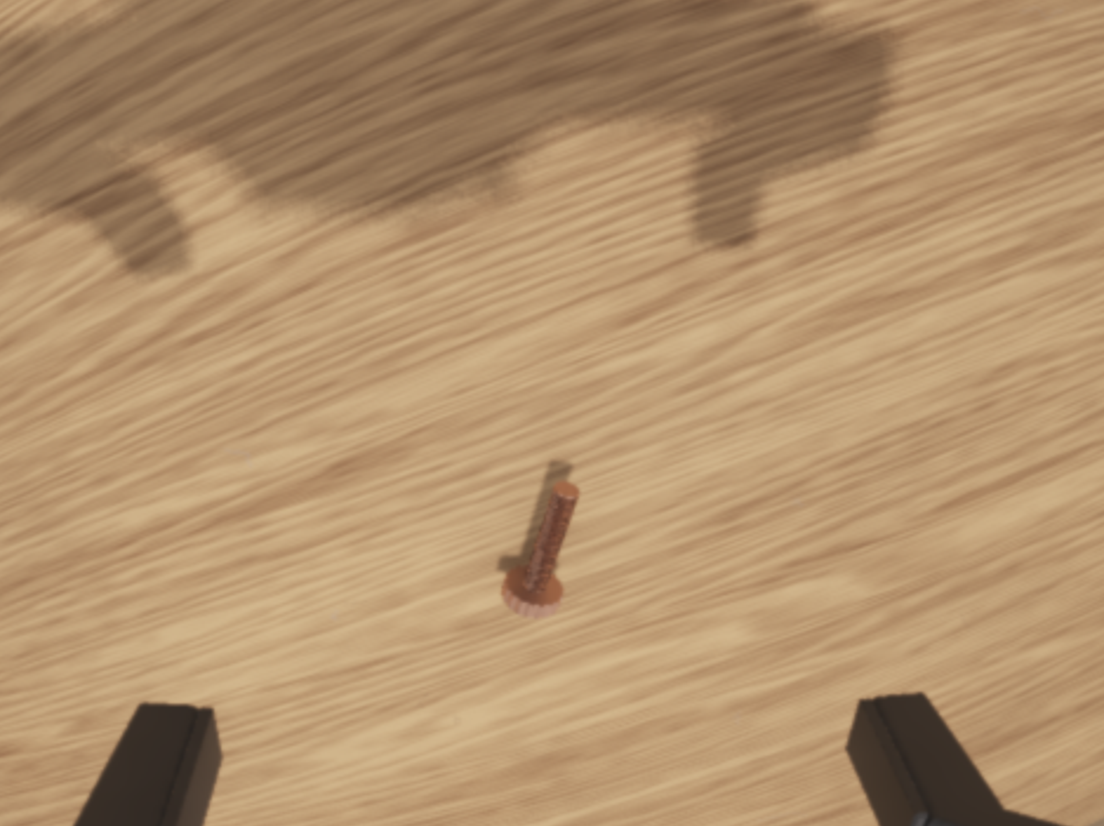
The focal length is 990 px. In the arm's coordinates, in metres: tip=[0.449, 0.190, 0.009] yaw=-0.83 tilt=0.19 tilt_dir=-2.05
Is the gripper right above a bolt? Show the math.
Bolt: at (535, 575)
Where the gripper would land: (483, 366)
Gap right in the picture ≈ 0.011 m
Gap up in the picture ≈ -0.050 m
Picture right, in the arm's axes = (cos(yaw), sin(yaw)) = (cos(-0.83), sin(-0.83)) = (0.675, -0.738)
Picture up, in the arm's axes = (-sin(yaw), cos(yaw)) = (0.738, 0.675)
Move = gap right · picture right + gap up · picture up = 0.011 · (0.675, -0.738) + (-0.050) · (0.738, 0.675) = (-0.029, -0.042) m
Goal = tip + move = (0.449, 0.190) + (-0.029, -0.042) = (0.420, 0.148) m
Distance to move = √((-0.029)² + (-0.042)²) = 0.051 m
Lined up (within 0.02 m)? 0.051 ≥ 0.02, so no
